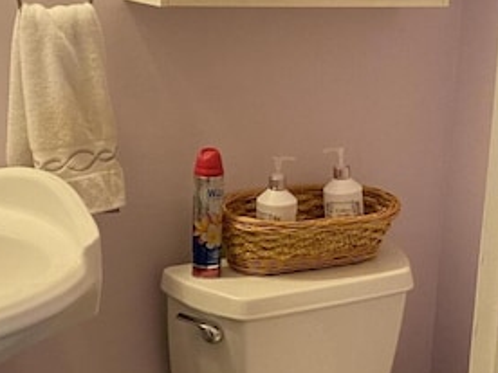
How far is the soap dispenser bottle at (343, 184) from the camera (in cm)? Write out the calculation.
Edges: (341, 148), (344, 218)
Physical span ≈ 12.8 cm
Span in pixels = √((344 - 341)² + (218 - 148)²) = 70 px
Focal length ≈ 1210 px
Distance from the camera = focal length · physical span / span in pixels = 1210 · 12.8 / 70 = 221.3 cm
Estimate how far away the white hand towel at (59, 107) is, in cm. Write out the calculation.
Edges: (86, 2), (92, 214)
Physical span ≈ 33.8 cm
Span in pixels = √((92 - 86)² + (214 - 2)²) = 212 px
Distance from the camera = focal length · physical span / span in pixels = 1210 · 33.8 / 212 = 192.9 cm
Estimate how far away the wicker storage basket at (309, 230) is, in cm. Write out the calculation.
Edges: (222, 231), (399, 214)
Physical span ≈ 31.6 cm
Span in pixels = √((399 - 222)² + (231 - 214)²) = 178 px
Distance from the camera = focal length · physical span / span in pixels = 1210 · 31.6 / 178 = 214.8 cm
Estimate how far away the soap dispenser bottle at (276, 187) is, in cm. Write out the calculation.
Edges: (276, 157), (276, 220)
Physical span ≈ 11.3 cm
Span in pixels = 220 - 157 = 63 px
Distance from the camera = focal length · physical span / span in pixels = 1210 · 11.3 / 63 = 217.0 cm
